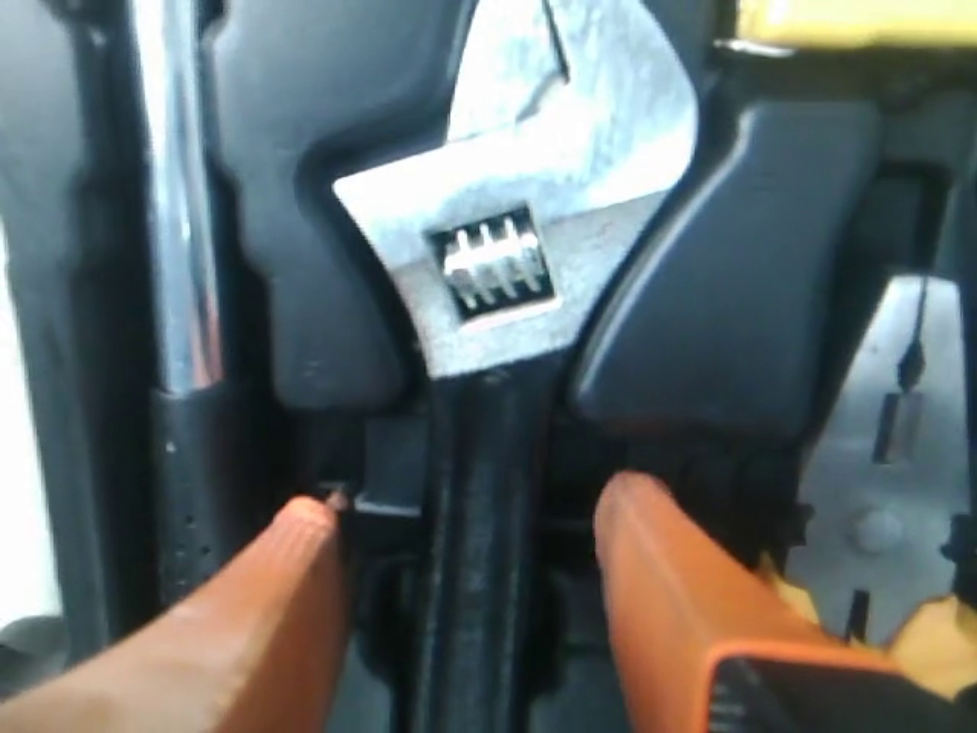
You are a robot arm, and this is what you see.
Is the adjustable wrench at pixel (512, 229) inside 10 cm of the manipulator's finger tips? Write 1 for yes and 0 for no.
1
